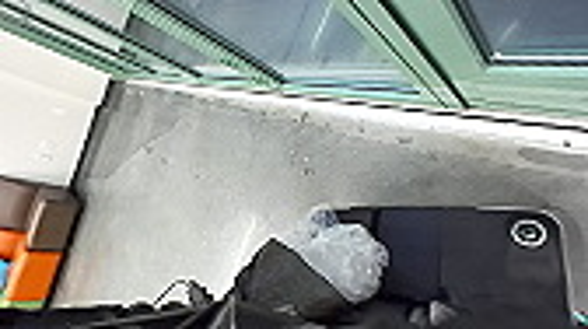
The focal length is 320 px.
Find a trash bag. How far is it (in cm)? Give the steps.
Position in the image: (334, 246)
Edge pixels: (309, 222), (380, 285)
Size in pixels = sqrt((380 - 309)^2 + (285 - 222)^2) = 95 px
True size ≈ 23.4 cm
Depth = focal length * true size / size in pixels = 320 * 23.4 / 95 = 78.8 cm
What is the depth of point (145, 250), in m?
2.382
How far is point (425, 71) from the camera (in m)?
0.857
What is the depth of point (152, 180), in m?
2.604
